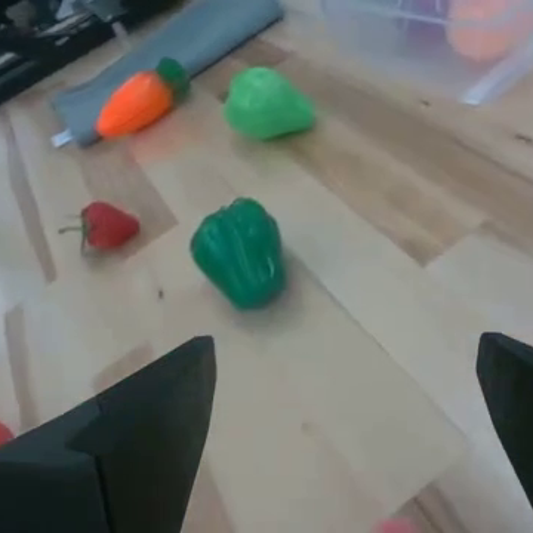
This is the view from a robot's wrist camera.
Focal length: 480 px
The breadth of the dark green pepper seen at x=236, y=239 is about 5.3 centimeters.
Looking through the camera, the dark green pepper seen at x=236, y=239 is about 24.1 centimeters away.
